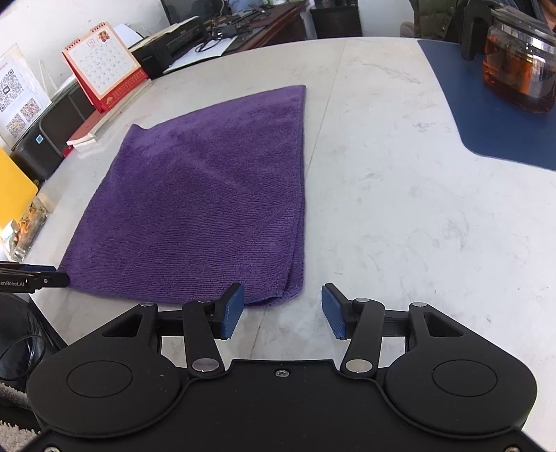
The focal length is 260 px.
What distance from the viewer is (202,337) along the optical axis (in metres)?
0.069

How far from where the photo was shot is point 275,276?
181 mm

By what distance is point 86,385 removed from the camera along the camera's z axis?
1.51 inches

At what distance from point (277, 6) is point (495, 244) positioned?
1773 mm

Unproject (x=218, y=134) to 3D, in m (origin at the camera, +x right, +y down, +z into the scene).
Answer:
(-0.080, -0.119, 0.309)

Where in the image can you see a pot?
(518, 66)

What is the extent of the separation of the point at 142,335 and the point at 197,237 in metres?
0.160

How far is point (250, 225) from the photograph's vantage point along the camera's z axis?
211mm

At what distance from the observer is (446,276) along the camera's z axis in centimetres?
15.0

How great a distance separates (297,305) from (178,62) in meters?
0.953

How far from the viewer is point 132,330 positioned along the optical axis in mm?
72

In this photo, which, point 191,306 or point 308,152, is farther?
point 308,152

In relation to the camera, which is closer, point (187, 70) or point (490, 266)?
point (490, 266)

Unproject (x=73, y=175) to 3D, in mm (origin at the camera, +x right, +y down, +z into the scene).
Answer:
(-488, -124, 455)

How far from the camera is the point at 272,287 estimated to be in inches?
6.94

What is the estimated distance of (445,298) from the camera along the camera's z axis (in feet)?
0.466

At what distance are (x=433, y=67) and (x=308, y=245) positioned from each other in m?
0.370
